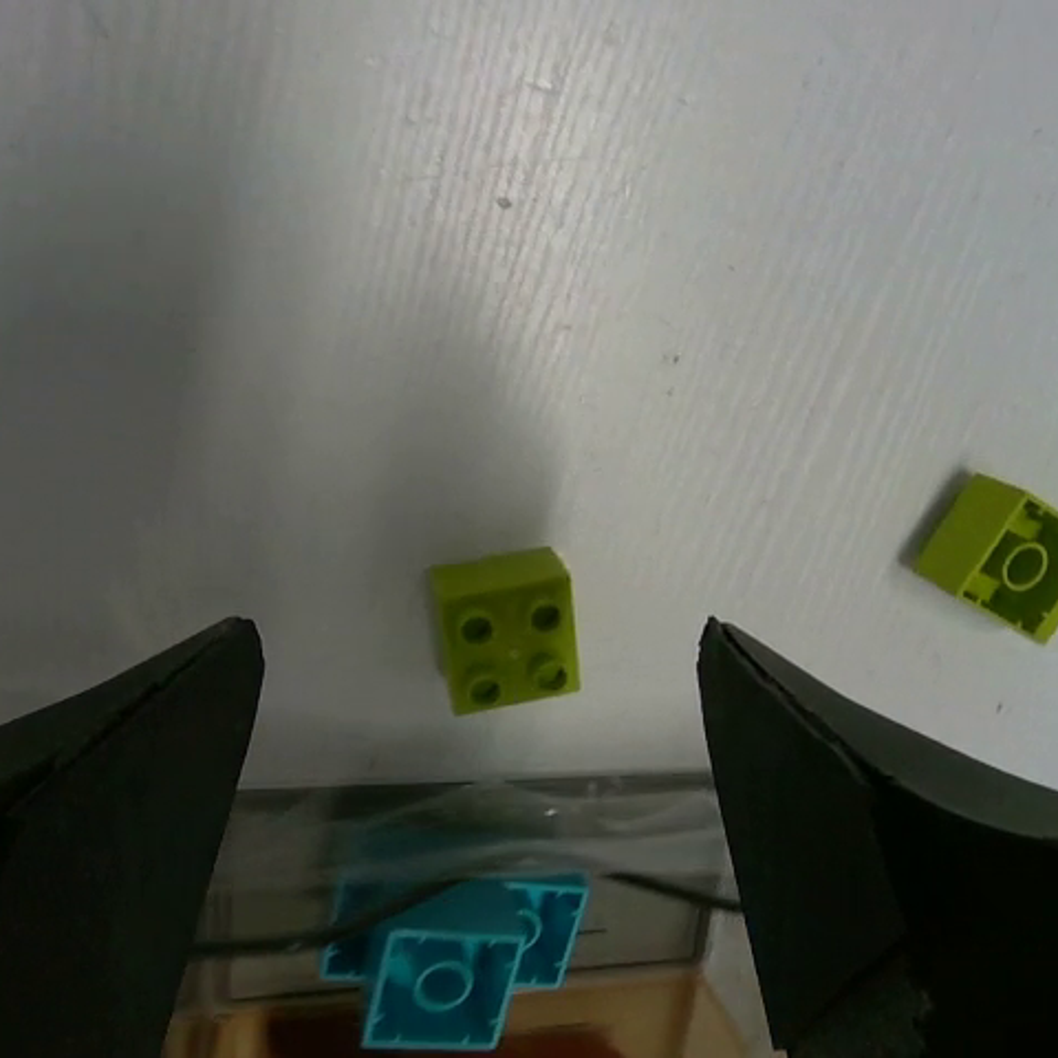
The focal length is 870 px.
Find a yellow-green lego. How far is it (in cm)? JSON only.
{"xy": [1010, 556], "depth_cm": 22.0}
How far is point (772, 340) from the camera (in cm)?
20.9
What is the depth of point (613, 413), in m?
0.21
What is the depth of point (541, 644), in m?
0.20
